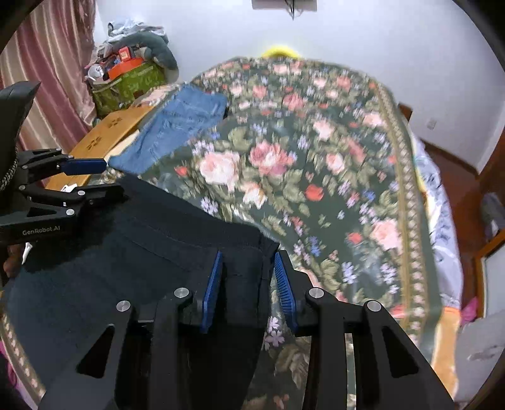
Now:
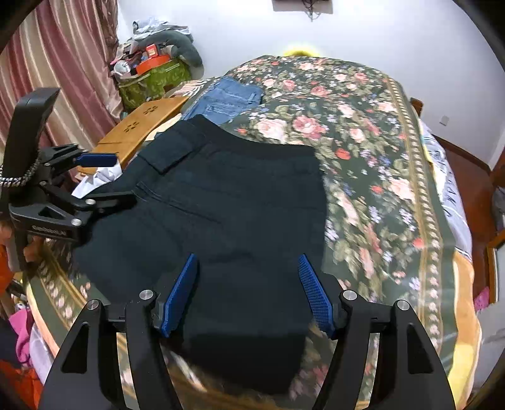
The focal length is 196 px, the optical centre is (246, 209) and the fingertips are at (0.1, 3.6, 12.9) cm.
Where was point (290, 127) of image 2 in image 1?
[244, 162]
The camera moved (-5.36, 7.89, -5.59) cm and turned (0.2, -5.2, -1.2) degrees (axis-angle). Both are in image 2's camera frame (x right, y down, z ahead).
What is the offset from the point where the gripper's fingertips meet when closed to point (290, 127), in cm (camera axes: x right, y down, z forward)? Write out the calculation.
Match in image 1: (244, 162)
Lens distortion: too large to triangulate
Depth by eye ~ 31.0 cm
Right of the camera ~ 7.5 cm
Down from the camera ~ -14.0 cm
From the fingertips = (right, down, depth) - fingertips = (7.5, -14.0, 31.0) - (0.1, 3.6, 12.9) = (7.4, -17.6, 18.1) cm
Between the fingers? no
